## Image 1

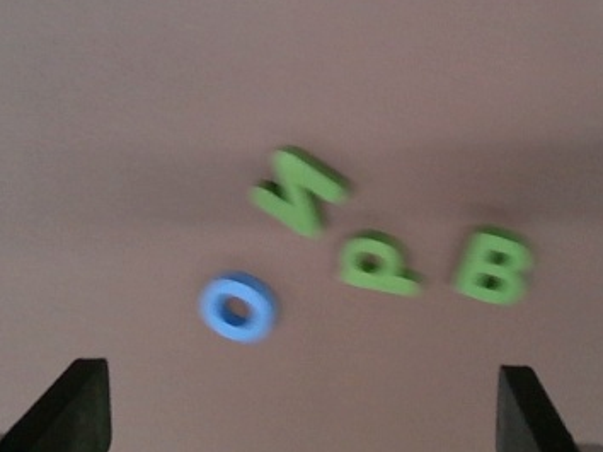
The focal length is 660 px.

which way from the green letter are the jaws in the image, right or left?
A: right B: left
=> B
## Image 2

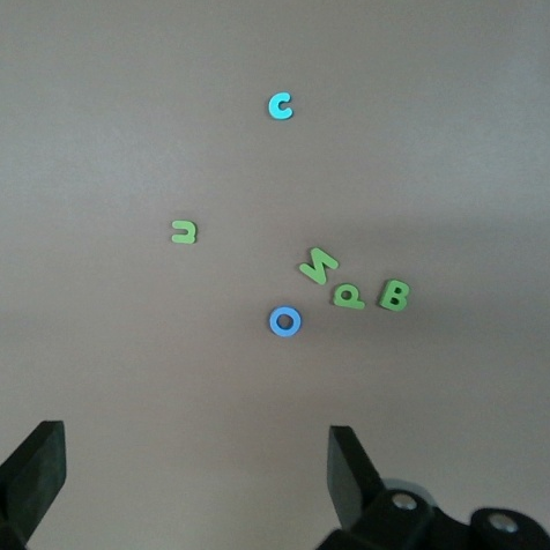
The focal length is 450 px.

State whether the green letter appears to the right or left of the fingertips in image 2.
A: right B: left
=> A
